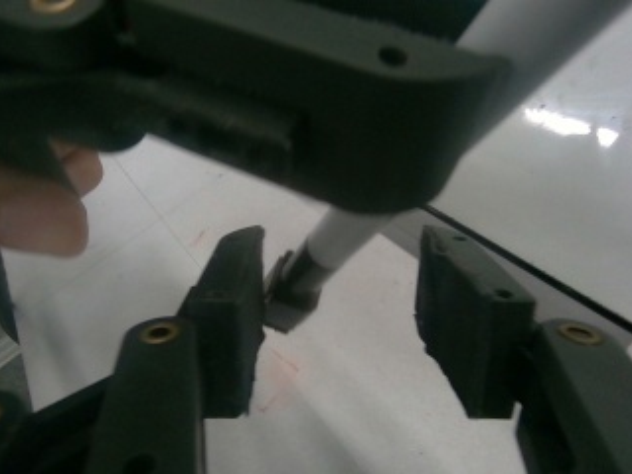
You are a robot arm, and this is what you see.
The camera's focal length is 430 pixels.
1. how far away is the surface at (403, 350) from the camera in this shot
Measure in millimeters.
180 millimeters
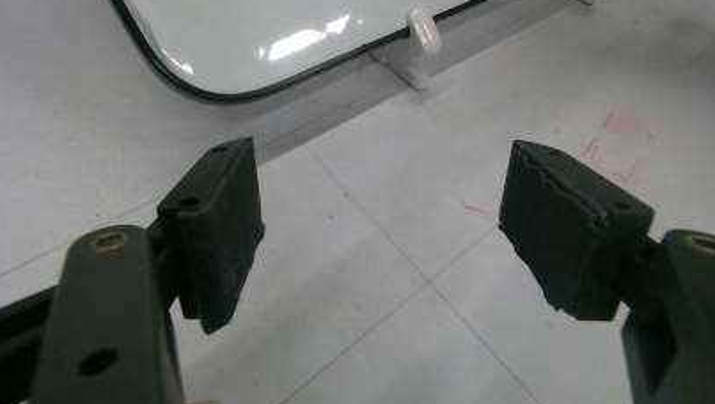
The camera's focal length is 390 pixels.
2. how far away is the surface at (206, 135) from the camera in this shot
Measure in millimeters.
174 millimeters
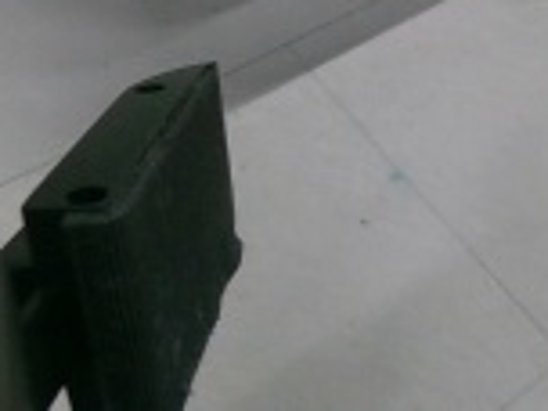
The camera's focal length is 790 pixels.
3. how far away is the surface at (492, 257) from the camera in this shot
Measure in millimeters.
149 millimeters
